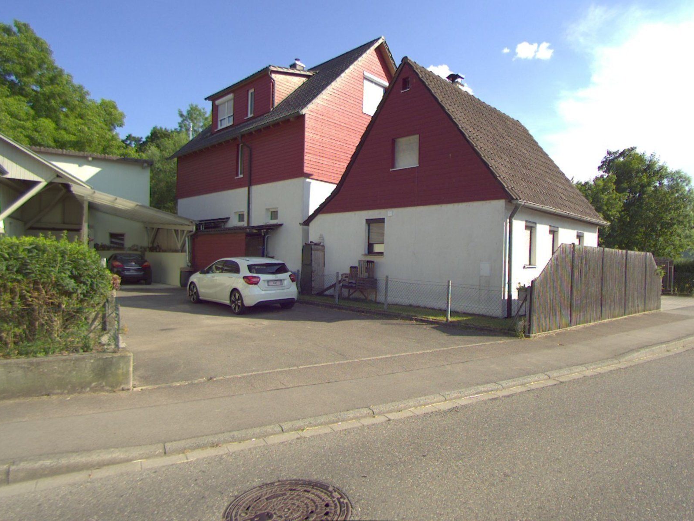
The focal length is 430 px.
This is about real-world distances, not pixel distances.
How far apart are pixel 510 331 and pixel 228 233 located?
11.3 meters

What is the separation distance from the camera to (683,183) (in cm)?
3600

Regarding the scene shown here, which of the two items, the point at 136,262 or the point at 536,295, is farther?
the point at 136,262

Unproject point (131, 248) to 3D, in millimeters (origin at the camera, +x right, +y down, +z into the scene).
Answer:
(-11336, -583, 22543)

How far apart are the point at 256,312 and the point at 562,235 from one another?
9.68 meters

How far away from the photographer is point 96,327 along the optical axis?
538cm

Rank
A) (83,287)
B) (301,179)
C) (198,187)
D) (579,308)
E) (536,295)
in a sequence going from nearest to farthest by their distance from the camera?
(83,287)
(536,295)
(579,308)
(301,179)
(198,187)

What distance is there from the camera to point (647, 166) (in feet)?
123

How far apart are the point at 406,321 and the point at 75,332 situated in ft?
23.4

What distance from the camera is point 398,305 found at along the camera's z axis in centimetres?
1240

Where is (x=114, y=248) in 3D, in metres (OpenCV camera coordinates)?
(-13.65, -0.67, 25.26)

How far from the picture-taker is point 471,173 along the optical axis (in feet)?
35.3

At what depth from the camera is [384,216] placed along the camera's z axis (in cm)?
1283

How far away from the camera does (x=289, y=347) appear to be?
8081mm

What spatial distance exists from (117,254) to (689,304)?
26.1m

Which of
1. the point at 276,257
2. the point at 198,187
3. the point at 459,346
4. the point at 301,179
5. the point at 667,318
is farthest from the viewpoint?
the point at 198,187

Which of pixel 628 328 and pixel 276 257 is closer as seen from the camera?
pixel 628 328

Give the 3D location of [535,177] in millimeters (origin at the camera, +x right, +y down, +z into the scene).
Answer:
(5902, -2507, 13376)

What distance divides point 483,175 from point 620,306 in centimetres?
573

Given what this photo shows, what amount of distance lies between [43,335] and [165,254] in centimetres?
1687

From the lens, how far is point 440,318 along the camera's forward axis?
10.7 m

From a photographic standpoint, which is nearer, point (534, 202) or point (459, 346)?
point (459, 346)

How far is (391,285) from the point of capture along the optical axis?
41.5 ft
